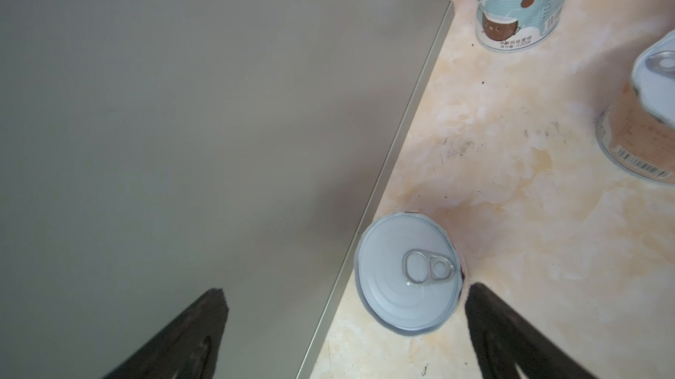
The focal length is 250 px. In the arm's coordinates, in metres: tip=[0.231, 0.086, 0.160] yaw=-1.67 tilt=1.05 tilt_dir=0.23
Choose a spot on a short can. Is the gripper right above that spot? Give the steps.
Short can: pixel (409, 272)
Where the gripper would land: (409, 299)
Gap right in the picture ~ 0.002 m
Gap up in the picture ~ 0.015 m
Picture right, in the arm's axes = (cos(yaw), sin(yaw)) = (cos(-1.67), sin(-1.67)) = (-0.099, -0.995)
Picture up, in the arm's axes = (-sin(yaw), cos(yaw)) = (0.995, -0.099)
Move = gap right * picture right + gap up * picture up = 0.002 * (-0.099, -0.995) + 0.015 * (0.995, -0.099) = (0.015, -0.003) m
Target = tip + move = (0.231, 0.086) + (0.015, -0.003) = (0.246, 0.083) m
Distance to move = sqrt(0.015**2 + (-0.003)**2) = 0.015 m
Lined up (within 0.02 m)? 0.015 < 0.02, so yes
